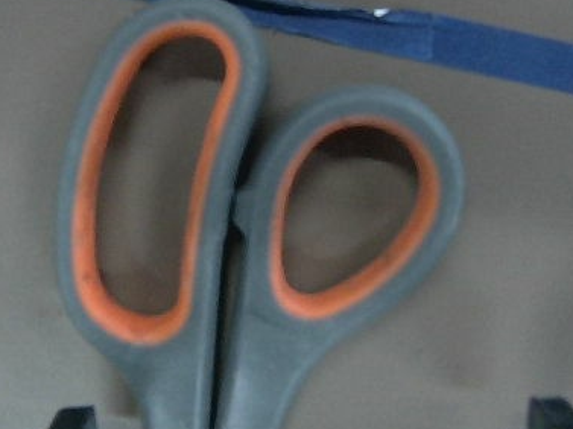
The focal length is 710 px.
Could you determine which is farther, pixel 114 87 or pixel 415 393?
pixel 415 393

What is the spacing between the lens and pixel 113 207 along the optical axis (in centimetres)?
14.6

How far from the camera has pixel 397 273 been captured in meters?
0.144

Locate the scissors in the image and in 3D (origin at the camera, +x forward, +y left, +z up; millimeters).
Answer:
(253, 265), at (142, 7, -10)

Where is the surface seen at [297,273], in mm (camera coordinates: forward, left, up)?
(152, -2, -12)

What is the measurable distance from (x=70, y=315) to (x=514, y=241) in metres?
0.094

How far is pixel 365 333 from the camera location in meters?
0.156

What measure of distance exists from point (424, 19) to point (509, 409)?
87 millimetres

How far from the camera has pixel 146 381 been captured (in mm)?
147

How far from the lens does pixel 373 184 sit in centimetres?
14.8

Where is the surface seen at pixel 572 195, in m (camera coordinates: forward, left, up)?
(0.152, -0.060, 0.004)

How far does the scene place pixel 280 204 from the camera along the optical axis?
141 millimetres

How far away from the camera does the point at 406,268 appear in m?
0.144

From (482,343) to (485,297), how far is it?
0.034 ft

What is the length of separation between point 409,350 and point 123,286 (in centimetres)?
6.3

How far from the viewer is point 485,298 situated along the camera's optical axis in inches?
6.12
